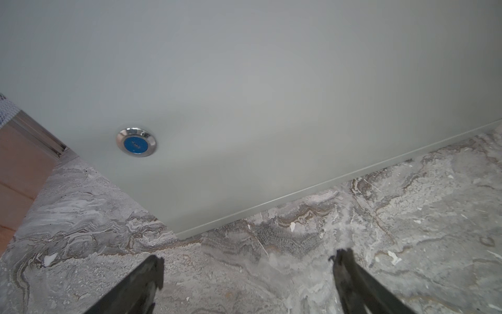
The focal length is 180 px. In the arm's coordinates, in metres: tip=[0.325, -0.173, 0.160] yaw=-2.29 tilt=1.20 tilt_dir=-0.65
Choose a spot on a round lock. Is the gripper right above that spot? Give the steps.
Round lock: pixel (136, 143)
Going straight down, the gripper lands at: (265, 298)
Offset right in the picture ~ -0.078 m
Offset up in the picture ~ 0.075 m
Picture right, in the arm's axes = (cos(yaw), sin(yaw)) = (cos(-2.29), sin(-2.29)) = (-0.659, -0.752)
Picture up, in the arm's axes = (-sin(yaw), cos(yaw)) = (0.752, -0.659)
Move = offset right * picture right + offset up * picture up = -0.078 * (-0.659, -0.752) + 0.075 * (0.752, -0.659) = (0.108, 0.009) m
Target = tip + move = (0.325, -0.173) + (0.108, 0.009) = (0.433, -0.164) m
Distance to move = sqrt(0.108**2 + 0.009**2) = 0.108 m
Lined up (within 0.02 m)? 0.108 >= 0.02, so no
